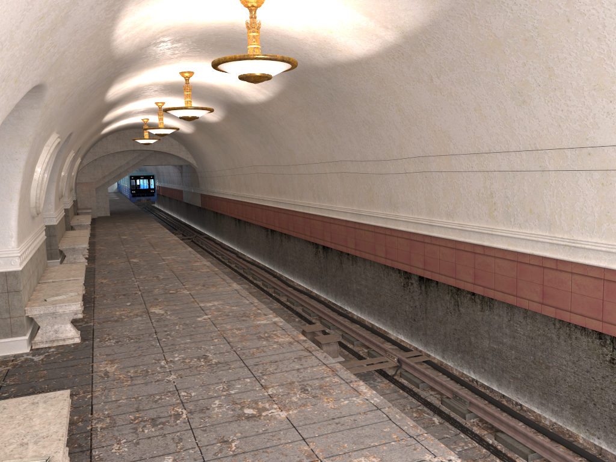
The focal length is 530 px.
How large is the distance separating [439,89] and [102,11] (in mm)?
4015

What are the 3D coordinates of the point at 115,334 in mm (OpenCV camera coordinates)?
(-2456, 1326, 6818)

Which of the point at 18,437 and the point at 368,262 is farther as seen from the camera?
the point at 368,262

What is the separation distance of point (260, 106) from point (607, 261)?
8.45 metres

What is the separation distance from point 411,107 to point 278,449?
5.12 m

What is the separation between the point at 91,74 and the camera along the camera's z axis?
677 cm

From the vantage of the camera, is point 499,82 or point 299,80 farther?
point 299,80

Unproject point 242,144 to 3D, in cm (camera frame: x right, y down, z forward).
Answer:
(-199, -263, 1612)

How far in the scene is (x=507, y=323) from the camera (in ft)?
22.5

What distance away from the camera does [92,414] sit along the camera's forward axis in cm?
458

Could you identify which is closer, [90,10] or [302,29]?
[90,10]

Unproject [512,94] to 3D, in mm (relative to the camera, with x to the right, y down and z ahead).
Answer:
(2192, -1465, 5710)

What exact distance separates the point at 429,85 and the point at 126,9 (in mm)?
3694

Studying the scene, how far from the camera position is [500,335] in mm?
7012

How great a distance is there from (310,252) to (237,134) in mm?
4738

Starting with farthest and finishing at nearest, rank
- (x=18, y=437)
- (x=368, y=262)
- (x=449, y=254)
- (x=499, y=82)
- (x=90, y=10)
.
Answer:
(x=368, y=262) → (x=449, y=254) → (x=499, y=82) → (x=90, y=10) → (x=18, y=437)

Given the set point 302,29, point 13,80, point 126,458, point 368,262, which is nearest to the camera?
point 13,80

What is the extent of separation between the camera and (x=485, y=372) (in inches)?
289

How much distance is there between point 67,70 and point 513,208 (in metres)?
5.16

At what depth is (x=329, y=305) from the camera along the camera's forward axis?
460 inches

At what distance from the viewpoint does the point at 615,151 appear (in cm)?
498

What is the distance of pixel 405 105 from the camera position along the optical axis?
753 centimetres

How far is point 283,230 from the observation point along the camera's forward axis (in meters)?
14.7
